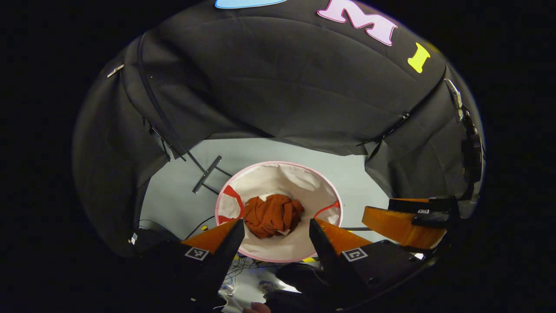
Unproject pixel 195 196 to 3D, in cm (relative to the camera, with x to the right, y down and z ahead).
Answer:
(-51.3, 27.4, 73.0)

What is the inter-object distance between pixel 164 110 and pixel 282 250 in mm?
931

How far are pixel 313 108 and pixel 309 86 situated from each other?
13.6 centimetres

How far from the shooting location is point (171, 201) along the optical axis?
0.696 meters

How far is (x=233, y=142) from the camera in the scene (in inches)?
36.77

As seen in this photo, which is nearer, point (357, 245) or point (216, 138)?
point (357, 245)

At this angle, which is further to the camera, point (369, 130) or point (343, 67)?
point (369, 130)

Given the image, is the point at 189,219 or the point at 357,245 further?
the point at 189,219

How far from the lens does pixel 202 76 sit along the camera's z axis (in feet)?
1.503

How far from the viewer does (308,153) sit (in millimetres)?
946

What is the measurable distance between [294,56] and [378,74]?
0.408m

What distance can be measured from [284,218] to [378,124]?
836mm

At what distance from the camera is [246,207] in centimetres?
53.2

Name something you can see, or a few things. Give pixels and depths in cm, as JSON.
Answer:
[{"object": "orange clothes", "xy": [272, 214], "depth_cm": 51.1}]

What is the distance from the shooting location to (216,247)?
7.9 centimetres

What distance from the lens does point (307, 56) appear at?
384 mm

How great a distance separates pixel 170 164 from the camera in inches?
32.69

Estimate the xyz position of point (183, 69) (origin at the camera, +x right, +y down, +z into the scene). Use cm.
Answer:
(-43.9, -46.7, 40.2)
